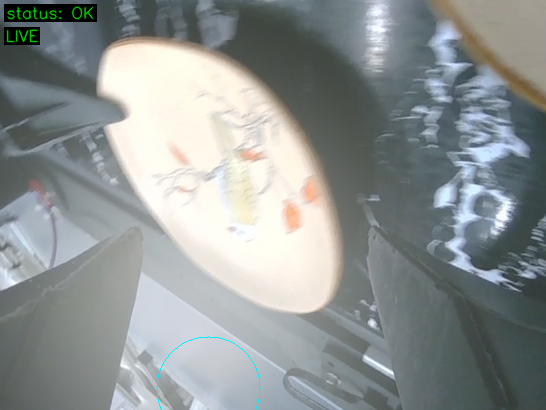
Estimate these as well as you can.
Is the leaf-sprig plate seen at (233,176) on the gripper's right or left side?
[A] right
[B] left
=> [B] left
